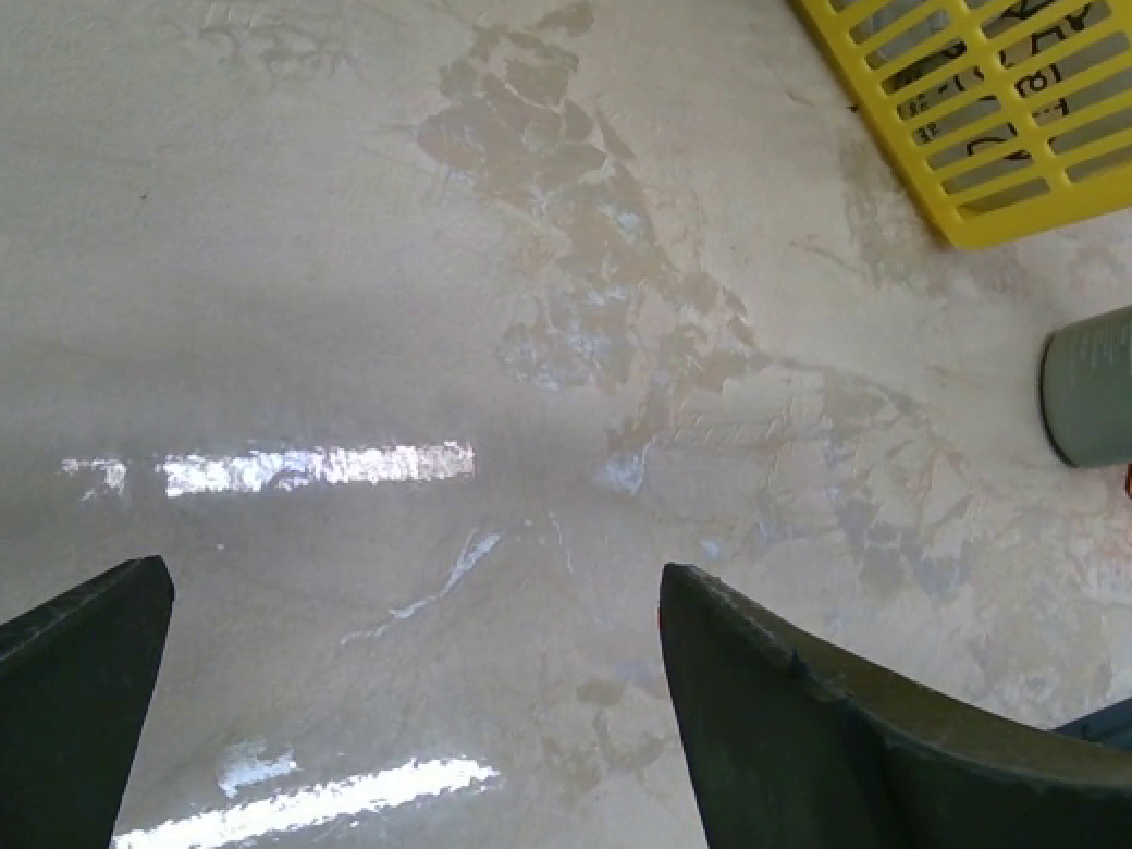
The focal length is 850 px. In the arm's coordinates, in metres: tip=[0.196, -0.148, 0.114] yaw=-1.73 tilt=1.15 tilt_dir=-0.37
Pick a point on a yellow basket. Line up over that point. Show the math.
Yellow basket: at (978, 33)
Where the gripper would land: (265, 619)
Gap right in the picture ≈ 0.272 m
Gap up in the picture ≈ 0.245 m
Picture right, in the arm's axes = (cos(yaw), sin(yaw)) = (cos(-1.73), sin(-1.73)) = (-0.159, -0.987)
Picture up, in the arm's axes = (-sin(yaw), cos(yaw)) = (0.987, -0.159)
Move = gap right * picture right + gap up * picture up = 0.272 * (-0.159, -0.987) + 0.245 * (0.987, -0.159) = (0.199, -0.307) m
Goal = tip + move = (0.196, -0.148) + (0.199, -0.307) = (0.395, -0.455) m
Distance to move = sqrt(0.199^2 + (-0.307)^2) = 0.366 m
Lined up before the move (within 0.02 m)? 0.366 >= 0.02, so no
